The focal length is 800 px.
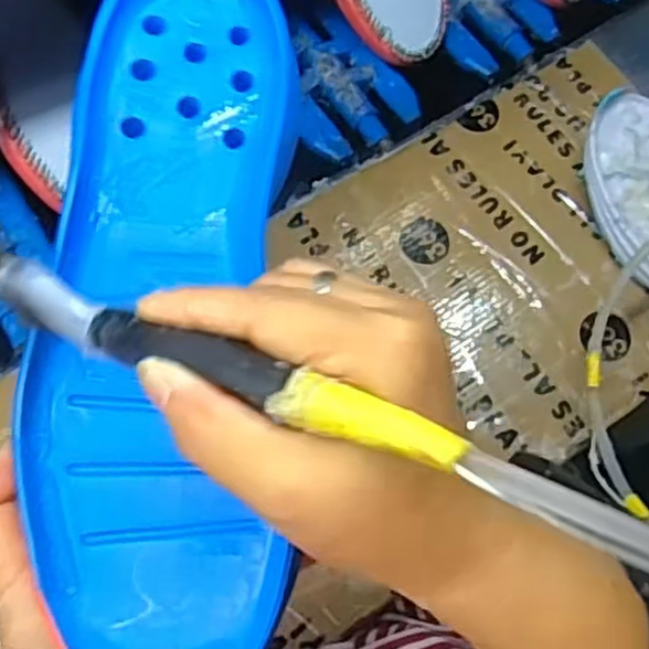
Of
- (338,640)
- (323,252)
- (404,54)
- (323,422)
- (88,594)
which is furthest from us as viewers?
(404,54)

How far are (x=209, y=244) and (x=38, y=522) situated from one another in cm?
11.5

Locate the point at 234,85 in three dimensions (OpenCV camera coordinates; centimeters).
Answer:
(-3.6, -9.7, 32.6)

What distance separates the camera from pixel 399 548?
220 millimetres

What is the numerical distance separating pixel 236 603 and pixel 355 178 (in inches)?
12.79

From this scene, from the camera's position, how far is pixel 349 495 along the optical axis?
211mm

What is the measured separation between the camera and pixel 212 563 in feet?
0.985

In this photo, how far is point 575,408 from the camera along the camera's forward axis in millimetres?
495

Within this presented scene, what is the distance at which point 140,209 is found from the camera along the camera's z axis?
0.316 meters

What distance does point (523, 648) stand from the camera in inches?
9.14

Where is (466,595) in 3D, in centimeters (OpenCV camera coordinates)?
(4.1, 7.7, 23.1)

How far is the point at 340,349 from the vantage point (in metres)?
0.210

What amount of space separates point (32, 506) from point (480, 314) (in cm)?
30.9

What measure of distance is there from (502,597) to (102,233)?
194 millimetres

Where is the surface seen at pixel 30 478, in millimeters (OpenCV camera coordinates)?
(-102, 53, 302)

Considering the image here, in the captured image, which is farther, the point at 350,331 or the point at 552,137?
the point at 552,137

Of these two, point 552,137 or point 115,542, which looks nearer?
point 115,542

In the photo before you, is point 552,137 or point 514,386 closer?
point 514,386

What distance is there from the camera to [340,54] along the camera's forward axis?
0.627m

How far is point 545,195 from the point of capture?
1.785 feet

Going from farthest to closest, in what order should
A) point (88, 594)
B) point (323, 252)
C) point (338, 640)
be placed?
point (323, 252)
point (338, 640)
point (88, 594)

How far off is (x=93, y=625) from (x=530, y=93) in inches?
17.63

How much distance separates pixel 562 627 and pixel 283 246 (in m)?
0.341
